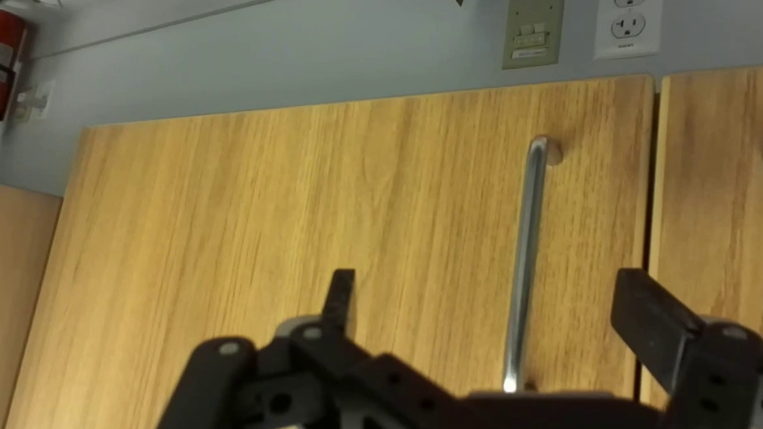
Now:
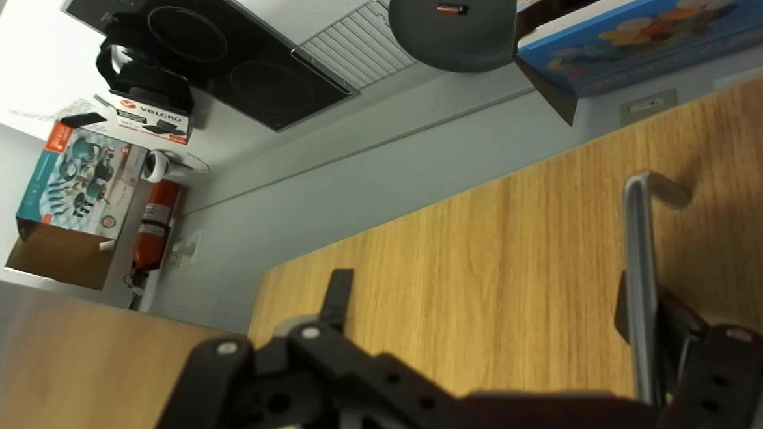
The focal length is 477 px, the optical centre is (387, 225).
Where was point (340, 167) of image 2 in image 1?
[215, 23]
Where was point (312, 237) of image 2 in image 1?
[181, 101]
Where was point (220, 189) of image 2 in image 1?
[76, 31]
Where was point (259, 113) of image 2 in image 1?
out of view
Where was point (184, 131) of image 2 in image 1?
out of view
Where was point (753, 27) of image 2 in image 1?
out of view
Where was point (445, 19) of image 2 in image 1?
out of view
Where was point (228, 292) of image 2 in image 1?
hidden
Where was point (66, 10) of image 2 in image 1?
out of view
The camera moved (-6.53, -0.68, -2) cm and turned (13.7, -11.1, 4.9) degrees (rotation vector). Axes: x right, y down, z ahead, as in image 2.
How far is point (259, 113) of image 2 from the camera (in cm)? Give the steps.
Same point in image 1: out of view, so can't triangulate
Depth by eye ~ 125.2 cm
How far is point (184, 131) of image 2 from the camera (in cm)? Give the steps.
Same point in image 1: out of view, so can't triangulate
Depth by eye ~ 121.0 cm
